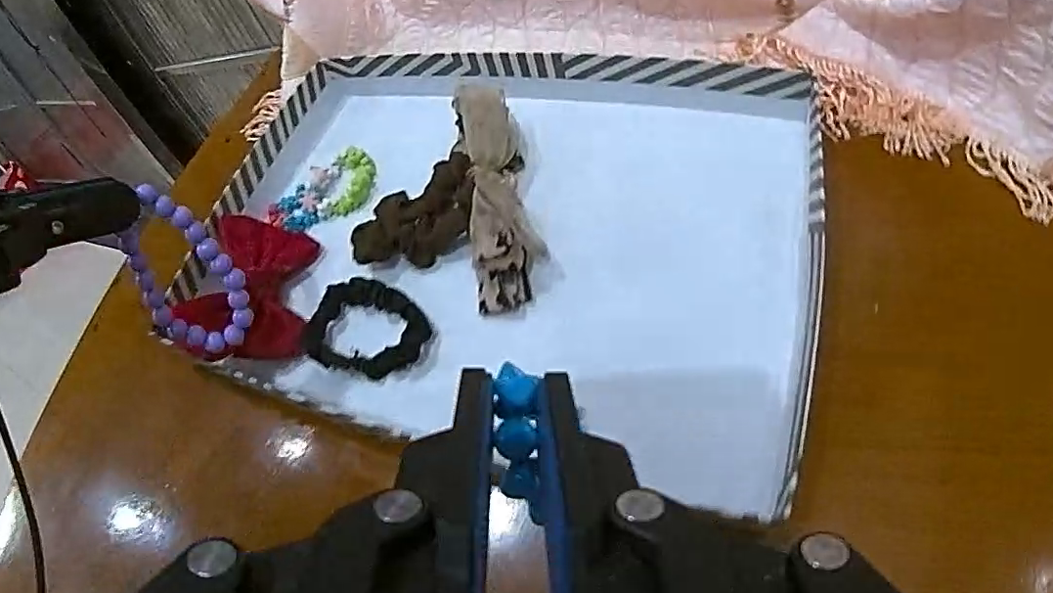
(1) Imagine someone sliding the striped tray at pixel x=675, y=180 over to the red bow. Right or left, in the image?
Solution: left
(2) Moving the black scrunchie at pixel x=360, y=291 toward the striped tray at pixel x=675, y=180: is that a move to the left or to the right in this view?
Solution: right
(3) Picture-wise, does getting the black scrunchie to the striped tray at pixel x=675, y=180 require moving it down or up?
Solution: up
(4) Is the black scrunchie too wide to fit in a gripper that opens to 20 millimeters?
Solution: yes
